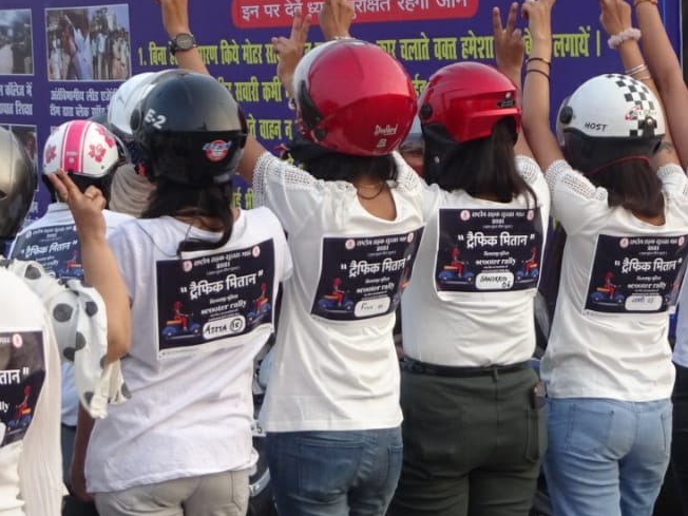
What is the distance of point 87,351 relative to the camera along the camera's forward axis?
11.9ft

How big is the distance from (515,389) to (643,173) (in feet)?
2.24

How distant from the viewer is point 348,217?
4.36 metres

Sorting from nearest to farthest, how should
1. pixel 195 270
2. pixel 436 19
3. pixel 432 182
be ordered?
pixel 195 270 → pixel 432 182 → pixel 436 19

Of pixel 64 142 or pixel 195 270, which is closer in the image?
pixel 195 270

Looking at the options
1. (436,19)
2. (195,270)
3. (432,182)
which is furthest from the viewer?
(436,19)

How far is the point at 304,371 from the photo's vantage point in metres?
4.38

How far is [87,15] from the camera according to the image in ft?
32.0

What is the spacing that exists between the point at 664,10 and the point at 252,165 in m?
2.62

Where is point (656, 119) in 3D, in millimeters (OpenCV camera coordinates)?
(831, -368, 4848)

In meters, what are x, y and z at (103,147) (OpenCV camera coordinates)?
(-0.69, -0.32, 5.36)

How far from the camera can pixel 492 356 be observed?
4650mm

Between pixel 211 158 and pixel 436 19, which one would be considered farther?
pixel 436 19

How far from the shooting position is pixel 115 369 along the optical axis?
3786 millimetres

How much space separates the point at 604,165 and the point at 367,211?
0.80m

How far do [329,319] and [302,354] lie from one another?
0.11 metres

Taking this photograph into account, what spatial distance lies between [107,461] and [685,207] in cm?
176

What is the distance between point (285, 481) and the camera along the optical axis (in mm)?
4384

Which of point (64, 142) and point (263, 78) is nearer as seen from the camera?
point (64, 142)

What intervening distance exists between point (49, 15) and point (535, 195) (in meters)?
5.81

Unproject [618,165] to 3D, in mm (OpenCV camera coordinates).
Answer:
(729, -247, 4844)

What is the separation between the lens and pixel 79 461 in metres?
4.22

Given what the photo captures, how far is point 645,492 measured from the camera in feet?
16.7
